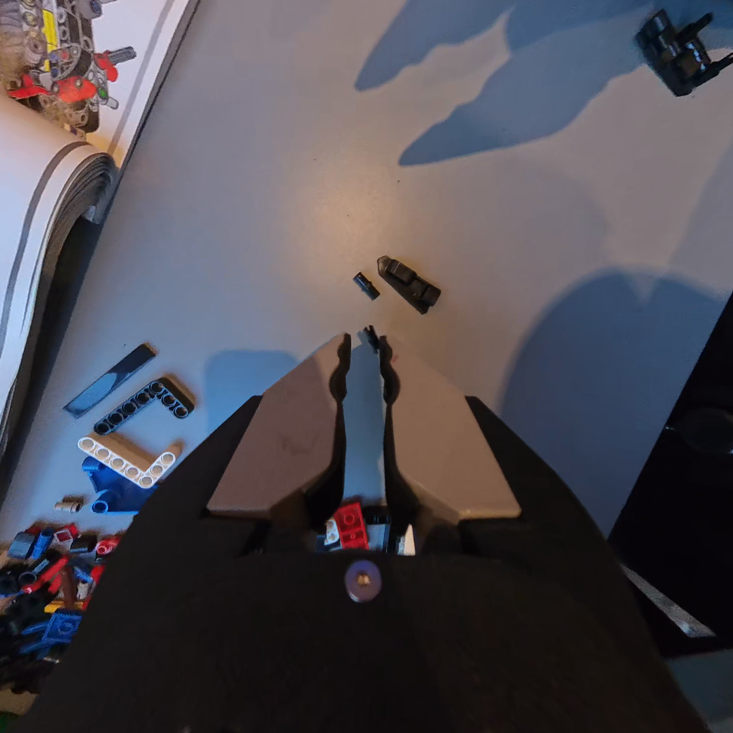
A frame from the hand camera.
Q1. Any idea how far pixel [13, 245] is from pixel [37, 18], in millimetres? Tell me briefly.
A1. Straight-line distance, pixel [13, 245] to pixel [37, 18]: 91 millimetres.

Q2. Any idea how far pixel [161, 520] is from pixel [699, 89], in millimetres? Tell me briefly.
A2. Straight-line distance, pixel [161, 520] to pixel [699, 89]: 328 millimetres.

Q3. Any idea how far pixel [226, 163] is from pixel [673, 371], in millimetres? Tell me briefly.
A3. Straight-line distance, pixel [226, 163] to pixel [673, 371]: 308 millimetres.

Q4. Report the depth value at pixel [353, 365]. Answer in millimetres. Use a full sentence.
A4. The image puts pixel [353, 365] at a depth of 175 millimetres.

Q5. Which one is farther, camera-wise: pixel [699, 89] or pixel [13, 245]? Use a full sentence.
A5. Looking at pixel [699, 89] and pixel [13, 245], the one further back is pixel [699, 89].

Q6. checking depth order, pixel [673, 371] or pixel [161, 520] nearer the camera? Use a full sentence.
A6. Between pixel [161, 520] and pixel [673, 371], the nearer to the camera turns out to be pixel [161, 520].

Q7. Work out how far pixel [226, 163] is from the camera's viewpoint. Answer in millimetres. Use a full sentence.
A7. The distance between the lens and pixel [226, 163] is 144 millimetres.

